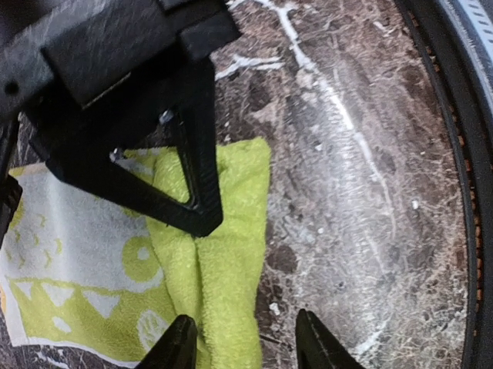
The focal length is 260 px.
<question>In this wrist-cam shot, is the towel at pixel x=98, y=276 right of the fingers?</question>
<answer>nope</answer>
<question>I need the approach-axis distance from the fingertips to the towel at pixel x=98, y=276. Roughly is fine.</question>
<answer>Something like 0.04 m.</answer>
